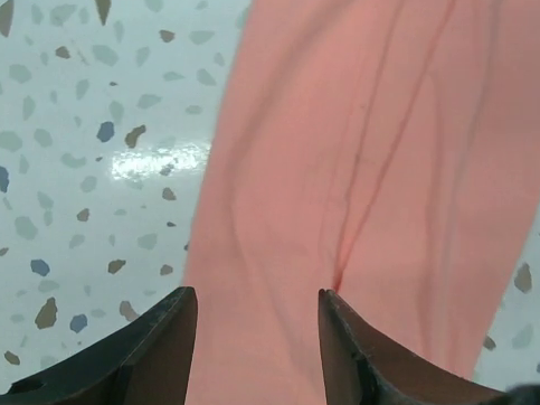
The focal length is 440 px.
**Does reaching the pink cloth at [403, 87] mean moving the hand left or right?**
right

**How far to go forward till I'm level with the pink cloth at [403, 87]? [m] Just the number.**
0.192

